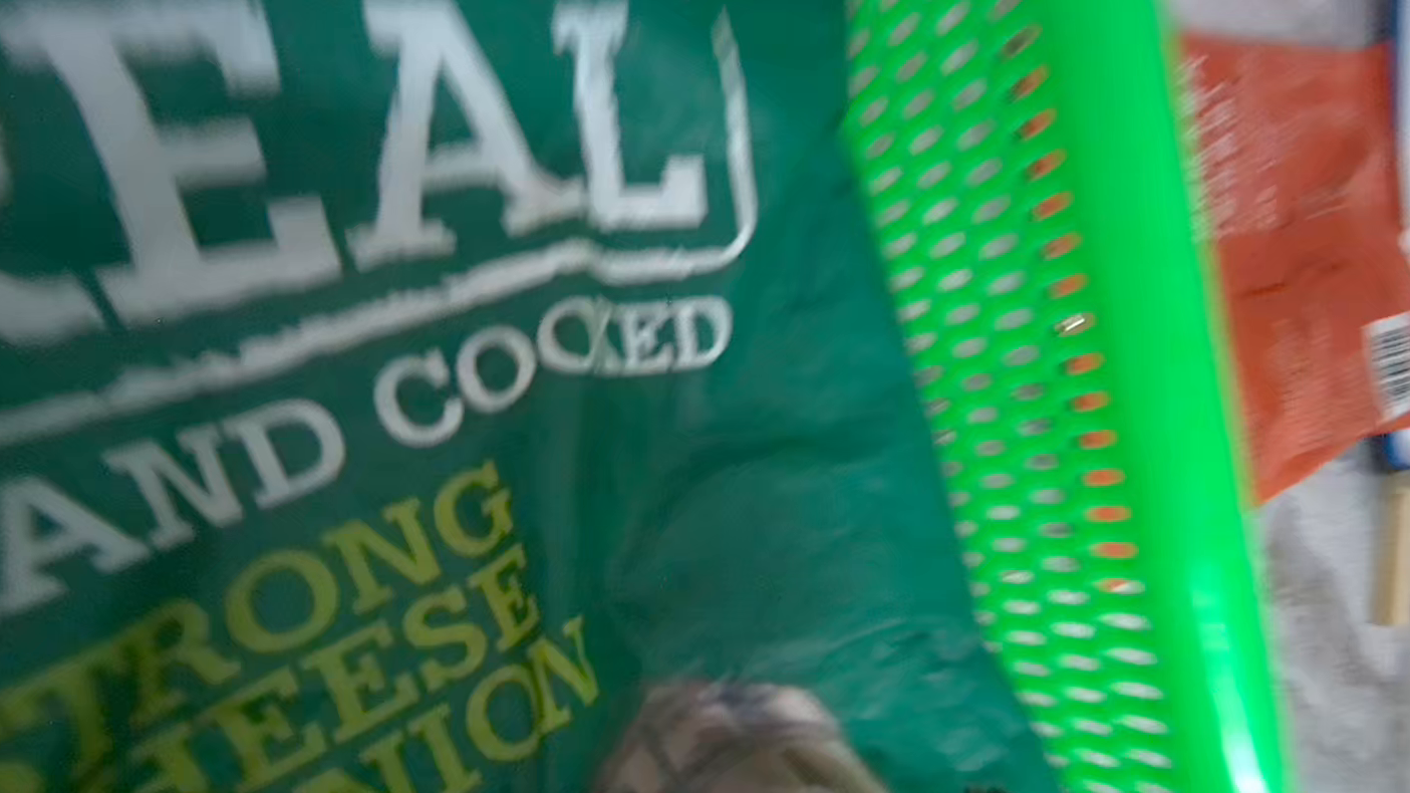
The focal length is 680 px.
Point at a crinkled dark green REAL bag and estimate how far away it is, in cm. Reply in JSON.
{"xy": [392, 444], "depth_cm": 9.9}
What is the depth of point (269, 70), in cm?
9.0
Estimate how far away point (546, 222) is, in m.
0.109
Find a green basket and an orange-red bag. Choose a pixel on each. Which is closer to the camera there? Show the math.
Green basket: pixel (1015, 130), depth ≈ 12.3 cm
Orange-red bag: pixel (1330, 306), depth ≈ 30.6 cm
Depths: 12.3 < 30.6
Answer: green basket
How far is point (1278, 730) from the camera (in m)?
0.131
